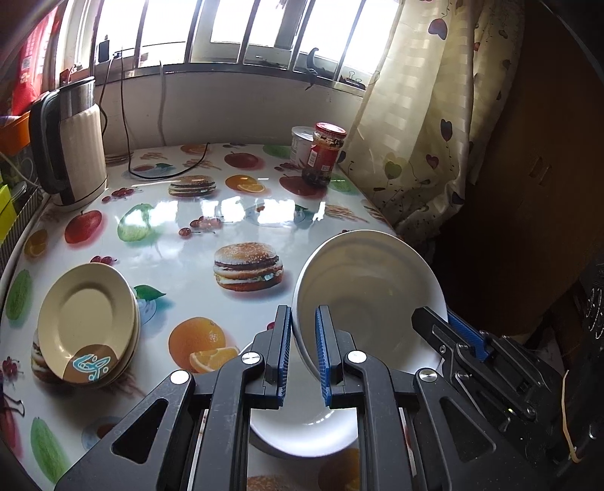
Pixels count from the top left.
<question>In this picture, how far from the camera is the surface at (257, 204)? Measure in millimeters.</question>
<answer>Along the camera's viewing axis, the surface at (257, 204) is 409 mm out.</answer>
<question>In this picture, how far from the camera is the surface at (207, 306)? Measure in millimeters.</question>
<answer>Along the camera's viewing axis, the surface at (207, 306) is 254 mm out.</answer>
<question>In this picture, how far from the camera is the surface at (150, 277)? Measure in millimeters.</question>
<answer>Along the camera's viewing axis, the surface at (150, 277) is 255 mm out.</answer>
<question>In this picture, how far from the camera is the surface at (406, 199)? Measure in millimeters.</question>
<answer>Along the camera's viewing axis, the surface at (406, 199) is 632 mm out.</answer>
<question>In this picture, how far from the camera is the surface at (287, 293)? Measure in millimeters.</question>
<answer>Along the camera's viewing axis, the surface at (287, 293) is 298 mm out.</answer>
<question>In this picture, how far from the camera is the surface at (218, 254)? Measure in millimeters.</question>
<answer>Along the camera's viewing axis, the surface at (218, 254) is 311 mm out.</answer>
